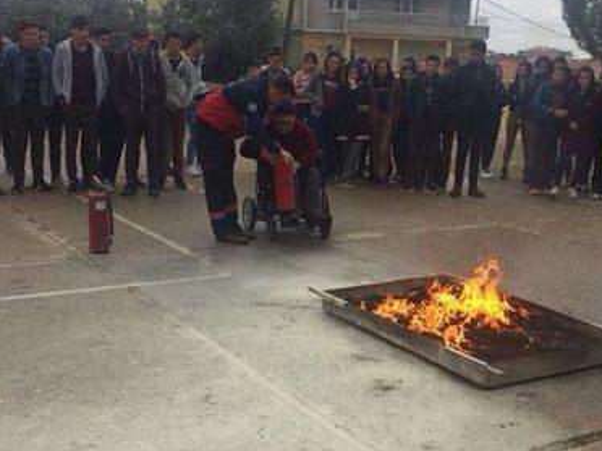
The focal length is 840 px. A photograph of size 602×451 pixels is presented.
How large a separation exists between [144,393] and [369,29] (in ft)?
160

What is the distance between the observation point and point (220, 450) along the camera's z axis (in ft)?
12.7

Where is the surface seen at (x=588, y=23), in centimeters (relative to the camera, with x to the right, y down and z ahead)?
(1021, -720, 2956)

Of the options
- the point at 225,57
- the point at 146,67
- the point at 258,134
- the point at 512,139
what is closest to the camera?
the point at 258,134

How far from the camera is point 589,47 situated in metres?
29.5

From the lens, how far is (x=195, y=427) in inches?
162

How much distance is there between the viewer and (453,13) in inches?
2128

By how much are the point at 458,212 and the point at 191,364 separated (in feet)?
20.1

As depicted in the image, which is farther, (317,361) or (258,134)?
(258,134)

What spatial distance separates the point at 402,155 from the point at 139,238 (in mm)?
5211

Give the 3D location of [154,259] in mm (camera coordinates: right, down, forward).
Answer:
(-1289, 303, 7574)

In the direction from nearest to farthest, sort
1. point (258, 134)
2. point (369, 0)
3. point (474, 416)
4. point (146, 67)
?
1. point (474, 416)
2. point (258, 134)
3. point (146, 67)
4. point (369, 0)

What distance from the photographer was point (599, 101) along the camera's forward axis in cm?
1151

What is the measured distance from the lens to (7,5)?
33649 millimetres

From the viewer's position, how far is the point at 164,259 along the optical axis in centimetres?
759

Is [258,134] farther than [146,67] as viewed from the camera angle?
No

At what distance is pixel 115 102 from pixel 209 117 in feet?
8.81

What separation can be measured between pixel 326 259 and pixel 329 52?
5560 mm

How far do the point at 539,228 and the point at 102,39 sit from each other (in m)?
5.92

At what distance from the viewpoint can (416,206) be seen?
10.8 meters

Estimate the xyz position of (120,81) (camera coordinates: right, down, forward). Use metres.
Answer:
(-2.18, -1.74, 10.46)

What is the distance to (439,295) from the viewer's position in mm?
5892

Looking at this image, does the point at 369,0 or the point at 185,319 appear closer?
the point at 185,319
